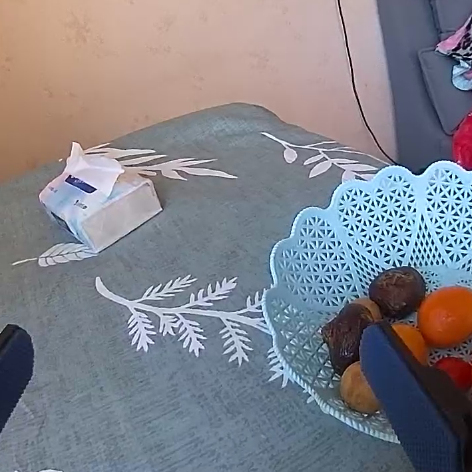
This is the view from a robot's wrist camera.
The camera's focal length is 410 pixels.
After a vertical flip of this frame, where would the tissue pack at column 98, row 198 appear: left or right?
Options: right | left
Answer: left
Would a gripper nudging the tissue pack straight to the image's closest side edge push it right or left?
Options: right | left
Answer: left
